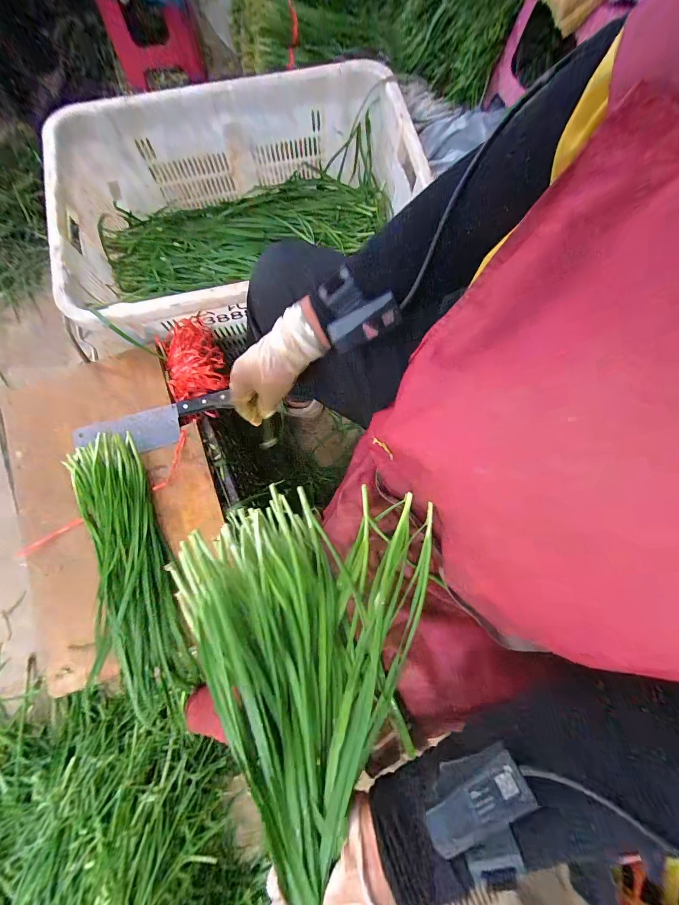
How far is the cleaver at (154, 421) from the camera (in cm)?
53.8
